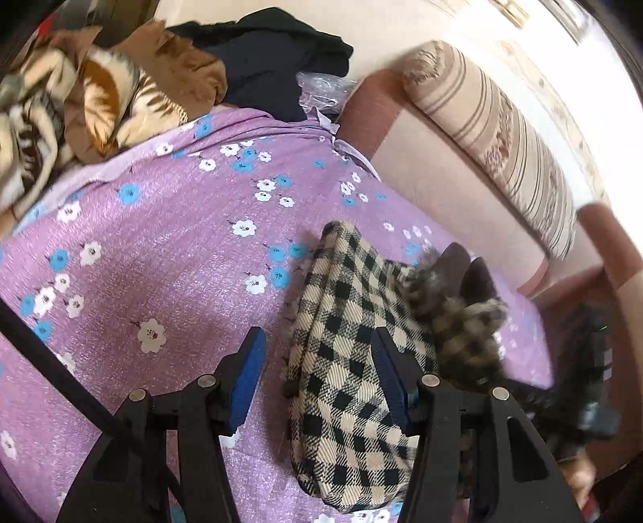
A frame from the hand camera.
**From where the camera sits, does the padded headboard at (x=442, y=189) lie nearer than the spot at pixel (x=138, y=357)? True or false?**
False.

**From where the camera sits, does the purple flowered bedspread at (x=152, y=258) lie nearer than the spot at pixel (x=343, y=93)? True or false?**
True.

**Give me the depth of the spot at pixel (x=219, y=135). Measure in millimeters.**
266 millimeters.

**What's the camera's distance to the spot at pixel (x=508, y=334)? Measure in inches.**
16.9 inches.

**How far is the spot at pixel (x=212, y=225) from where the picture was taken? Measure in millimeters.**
215 millimeters.

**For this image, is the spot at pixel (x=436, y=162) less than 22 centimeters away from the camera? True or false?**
False.

